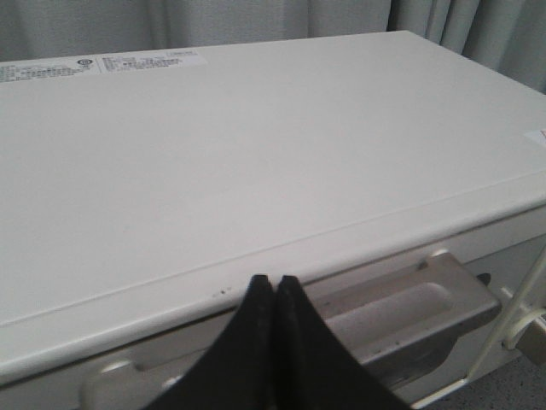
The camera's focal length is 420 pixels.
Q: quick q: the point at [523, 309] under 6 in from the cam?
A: no
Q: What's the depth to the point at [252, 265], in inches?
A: 4.8
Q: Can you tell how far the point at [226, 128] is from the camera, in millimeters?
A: 207
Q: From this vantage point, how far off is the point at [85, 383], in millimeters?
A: 104
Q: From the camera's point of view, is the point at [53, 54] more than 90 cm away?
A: no
